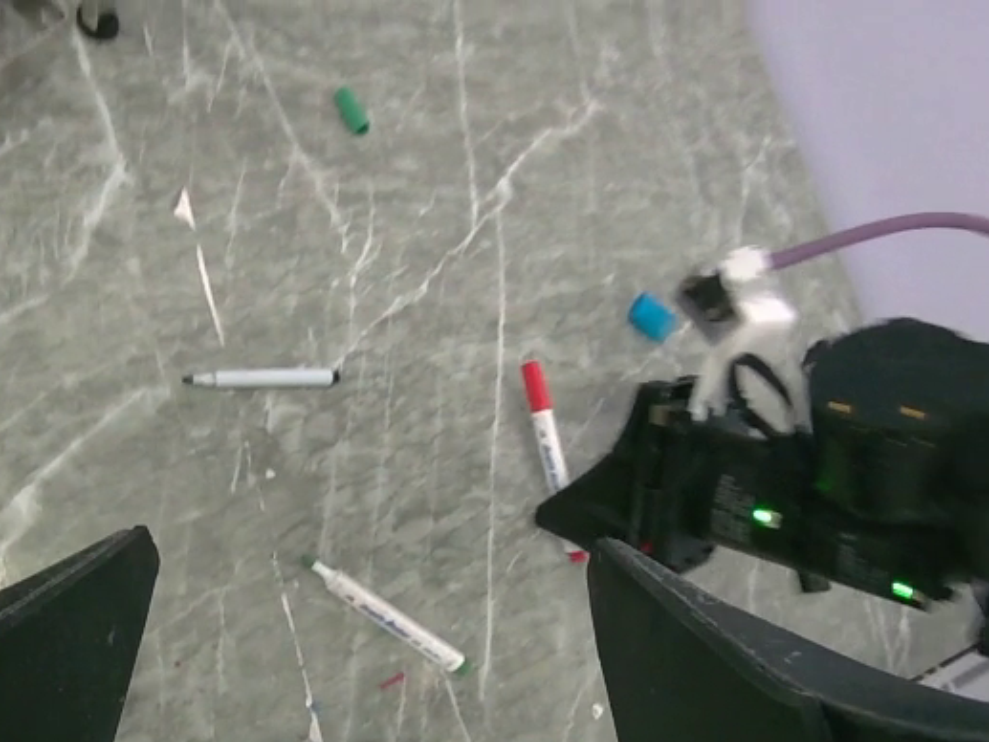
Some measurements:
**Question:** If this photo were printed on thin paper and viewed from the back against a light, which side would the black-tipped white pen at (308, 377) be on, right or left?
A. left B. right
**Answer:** B

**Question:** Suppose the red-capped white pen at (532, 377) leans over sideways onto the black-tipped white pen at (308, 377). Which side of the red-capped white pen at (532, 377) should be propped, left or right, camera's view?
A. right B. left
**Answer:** B

